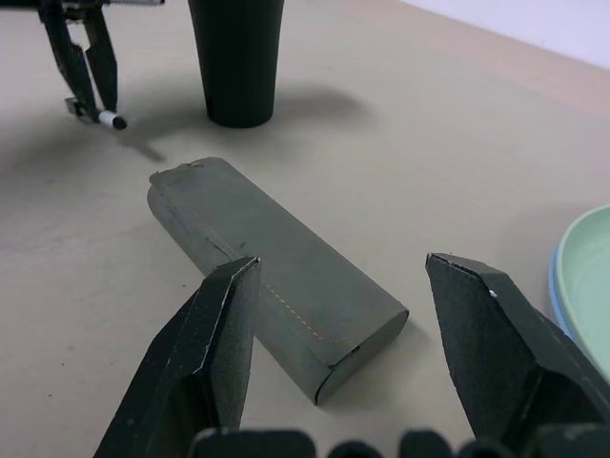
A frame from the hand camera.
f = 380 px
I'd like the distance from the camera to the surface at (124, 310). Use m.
0.182
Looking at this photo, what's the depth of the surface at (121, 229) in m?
0.221
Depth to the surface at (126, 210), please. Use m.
0.232
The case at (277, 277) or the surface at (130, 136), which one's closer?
case at (277, 277)
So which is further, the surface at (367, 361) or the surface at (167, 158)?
surface at (167, 158)
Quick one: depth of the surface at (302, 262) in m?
0.171
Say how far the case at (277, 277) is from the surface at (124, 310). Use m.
0.080
